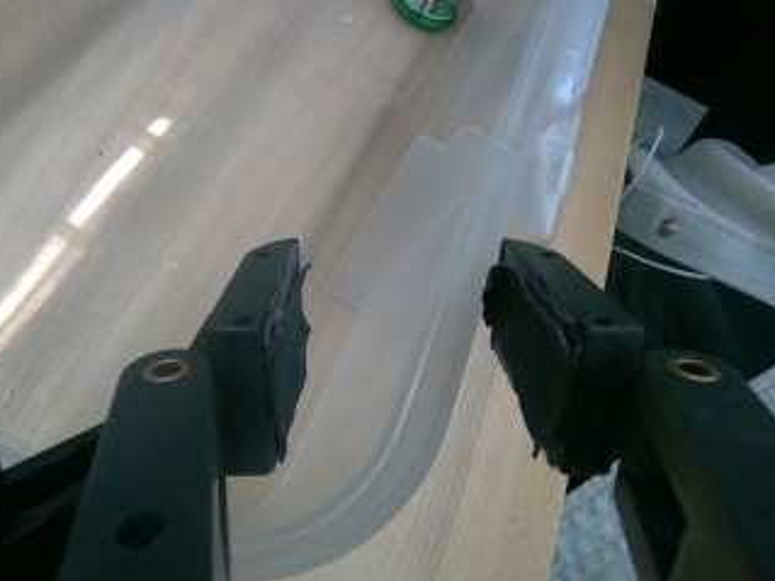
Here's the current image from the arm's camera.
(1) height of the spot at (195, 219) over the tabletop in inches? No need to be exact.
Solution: 0 in
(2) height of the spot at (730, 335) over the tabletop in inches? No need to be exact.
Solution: 1 in
